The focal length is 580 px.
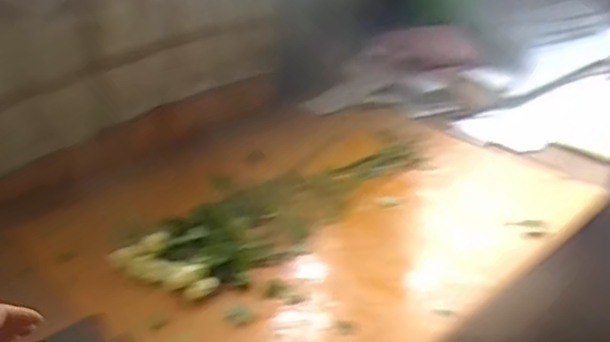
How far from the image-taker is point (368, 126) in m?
1.629

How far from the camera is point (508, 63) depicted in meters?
2.045

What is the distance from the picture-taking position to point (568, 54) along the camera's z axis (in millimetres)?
2025

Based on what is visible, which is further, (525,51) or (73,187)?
(525,51)

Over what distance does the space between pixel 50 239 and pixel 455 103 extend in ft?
3.806

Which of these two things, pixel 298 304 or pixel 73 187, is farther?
pixel 73 187

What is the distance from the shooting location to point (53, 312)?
1041 millimetres

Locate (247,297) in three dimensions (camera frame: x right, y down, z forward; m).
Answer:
(-0.101, 0.221, 1.008)

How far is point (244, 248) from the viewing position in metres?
1.083

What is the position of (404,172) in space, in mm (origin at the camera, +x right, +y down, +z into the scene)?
(240, 5, 1396)

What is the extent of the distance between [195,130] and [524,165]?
0.816 meters

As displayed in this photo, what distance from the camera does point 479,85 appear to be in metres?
1.768

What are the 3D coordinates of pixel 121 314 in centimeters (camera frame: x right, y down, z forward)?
(-30.2, 23.6, 94.9)

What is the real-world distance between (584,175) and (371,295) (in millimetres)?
686

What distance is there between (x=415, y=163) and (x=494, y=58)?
0.816m

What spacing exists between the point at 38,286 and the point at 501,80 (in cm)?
139.1

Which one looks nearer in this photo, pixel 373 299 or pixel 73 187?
pixel 373 299

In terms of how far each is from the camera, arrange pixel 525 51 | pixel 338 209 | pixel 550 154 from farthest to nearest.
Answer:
pixel 525 51 > pixel 550 154 > pixel 338 209

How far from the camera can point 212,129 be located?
1.518m

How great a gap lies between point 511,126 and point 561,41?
68.7 cm

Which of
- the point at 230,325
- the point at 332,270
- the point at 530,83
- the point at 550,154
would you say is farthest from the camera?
the point at 530,83

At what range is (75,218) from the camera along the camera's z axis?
1.320 metres

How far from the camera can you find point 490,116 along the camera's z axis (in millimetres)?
1613
